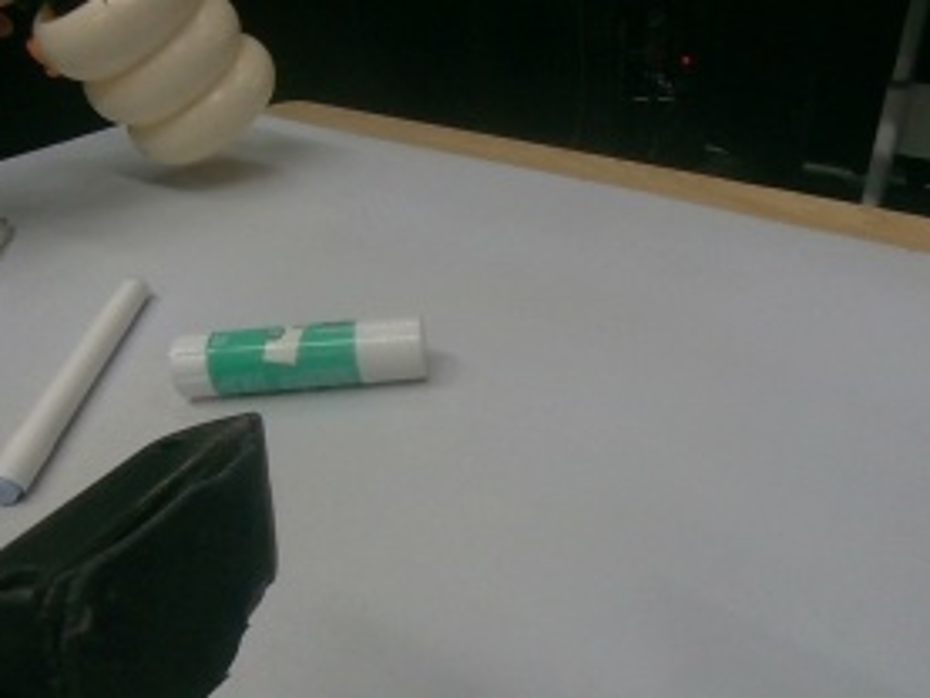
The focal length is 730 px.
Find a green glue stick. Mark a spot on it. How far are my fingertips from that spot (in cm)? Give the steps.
Where the fingertips would meet: pixel (611, 444), depth ≈ 11.2 cm
Green glue stick: pixel (337, 354), depth ≈ 28.0 cm
Ahead = object depth - fingertip depth = 28.0 - 11.2 = 16.8 cm
Right of the fingertips ≈ -9.2 cm
Down from the fingertips ≈ -2.5 cm
Total distance = sqrt(ahead^2 + right^2 + down^2) = sqrt(16.8^2 + (-9.2)^2 + (-2.5)^2) = 19.3 cm
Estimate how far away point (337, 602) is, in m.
0.211
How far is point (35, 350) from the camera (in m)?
0.325
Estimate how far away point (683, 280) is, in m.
0.358
